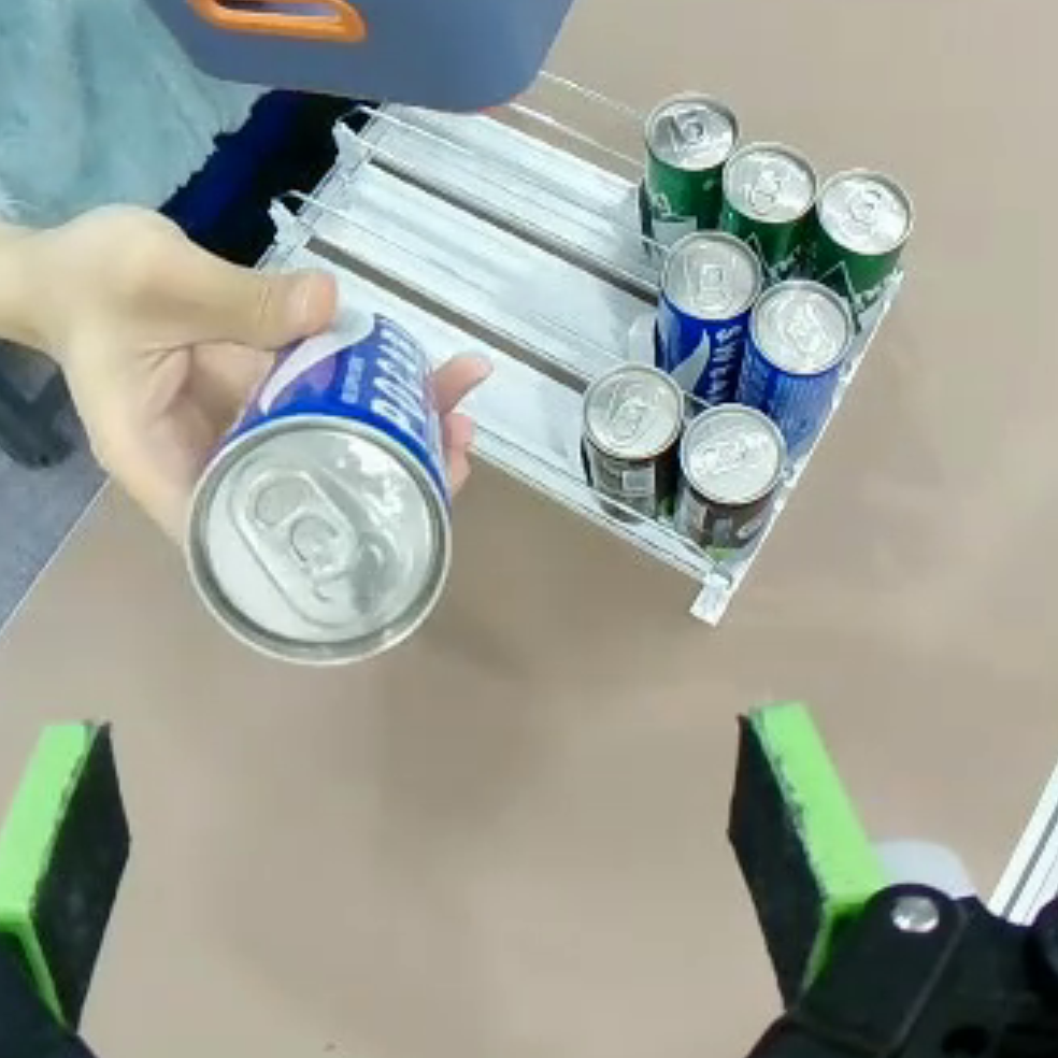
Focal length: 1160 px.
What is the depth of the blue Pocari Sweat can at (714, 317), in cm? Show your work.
Real size ≈ 4.6 cm
Edges: (659, 306), (747, 325)
Size in the image = sqrt((747 - 659)^2 + (325 - 306)^2) = 90 px
Distance = focal length * real size / size in the image = 1160 * 4.6 / 90 = 59.3 cm
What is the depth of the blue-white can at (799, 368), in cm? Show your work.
Real size ≈ 4.7 cm
Edges: (747, 351), (837, 380)
Size in the image = sqrt((837 - 747)^2 + (380 - 351)^2) = 95 px
Distance = focal length * real size / size in the image = 1160 * 4.7 / 95 = 57.4 cm
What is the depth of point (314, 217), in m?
0.787
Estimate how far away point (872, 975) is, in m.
0.088
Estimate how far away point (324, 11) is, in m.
0.458
